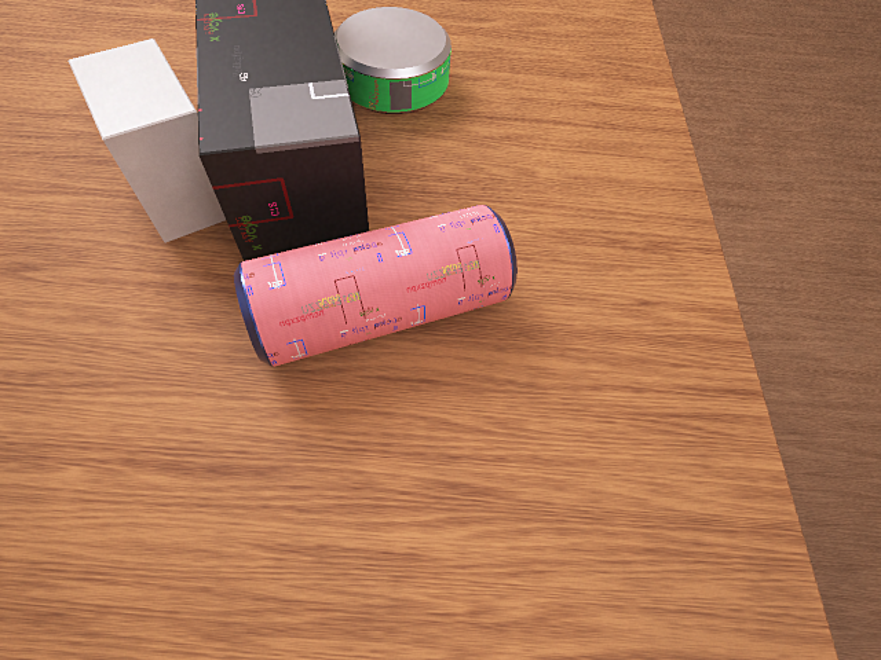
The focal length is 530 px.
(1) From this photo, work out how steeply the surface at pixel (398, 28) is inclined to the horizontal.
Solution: 0°
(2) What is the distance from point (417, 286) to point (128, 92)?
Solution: 7.0 inches
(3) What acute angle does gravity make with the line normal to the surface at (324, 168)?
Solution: 90°
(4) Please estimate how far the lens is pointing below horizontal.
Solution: 59°
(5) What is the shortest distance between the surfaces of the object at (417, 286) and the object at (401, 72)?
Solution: 5.1 inches
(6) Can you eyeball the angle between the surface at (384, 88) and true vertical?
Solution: 0°
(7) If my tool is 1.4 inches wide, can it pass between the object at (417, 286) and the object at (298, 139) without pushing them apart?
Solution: no
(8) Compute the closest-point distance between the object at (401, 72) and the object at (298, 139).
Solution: 0.2 inches
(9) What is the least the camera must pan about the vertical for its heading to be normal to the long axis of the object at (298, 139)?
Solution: 76°
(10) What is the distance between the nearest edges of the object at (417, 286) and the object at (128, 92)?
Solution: 2.6 inches
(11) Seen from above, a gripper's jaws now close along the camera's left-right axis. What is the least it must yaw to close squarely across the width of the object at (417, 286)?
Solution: 65°
